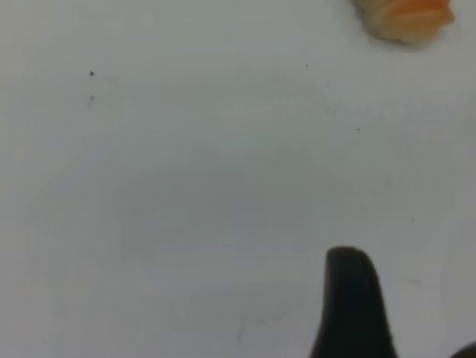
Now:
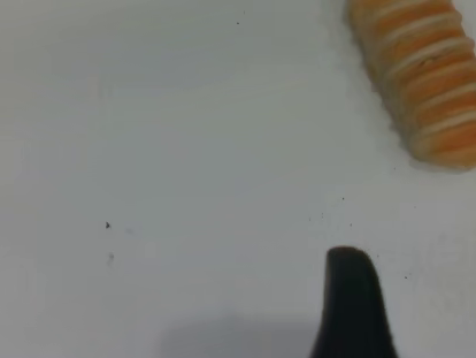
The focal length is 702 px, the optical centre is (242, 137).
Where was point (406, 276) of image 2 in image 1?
[361, 129]
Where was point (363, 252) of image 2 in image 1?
[323, 109]
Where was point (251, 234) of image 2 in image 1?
[222, 89]
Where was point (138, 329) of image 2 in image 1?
[112, 159]
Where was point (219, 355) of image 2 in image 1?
[184, 183]
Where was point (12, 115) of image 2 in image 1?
out of view
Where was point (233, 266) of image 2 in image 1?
[205, 114]
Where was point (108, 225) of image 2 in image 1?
[94, 75]
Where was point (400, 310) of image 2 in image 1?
[354, 155]
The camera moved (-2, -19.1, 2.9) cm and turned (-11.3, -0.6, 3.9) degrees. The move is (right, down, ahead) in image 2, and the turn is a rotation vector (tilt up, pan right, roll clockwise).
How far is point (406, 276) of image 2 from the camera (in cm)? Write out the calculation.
Same point in image 1: (361, 129)
Lens distortion: small
Without the rotation = (361, 129) rotated by (11.3, 0.6, -3.9) degrees = (366, -20)
Parallax in y = -20 - 276 = -296 px
Pixels from centre = -20 - 137 = -157 px
Depth = (focal length · move down - pixels from centre · move ahead) / parallax = (702 · (-19.1) - (-157) · 2.9) / (-296) = (-13408.2 - (-455.3)) / (-296) = -12952.9 / (-296) = 43.8 cm
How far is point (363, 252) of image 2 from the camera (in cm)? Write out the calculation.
Same point in image 1: (323, 109)
Lens distortion: small
Without the rotation = (323, 109) rotated by (11.3, 0.6, -3.9) degrees = (326, -39)
Parallax in y = -39 - 252 = -291 px
Pixels from centre = -39 - 137 = -176 px
Depth = (focal length · move down - pixels from centre · move ahead) / parallax = (702 · (-19.1) - (-176) · 2.9) / (-291) = (-13408.2 - (-510.4)) / (-291) = -12897.8 / (-291) = 44.3 cm
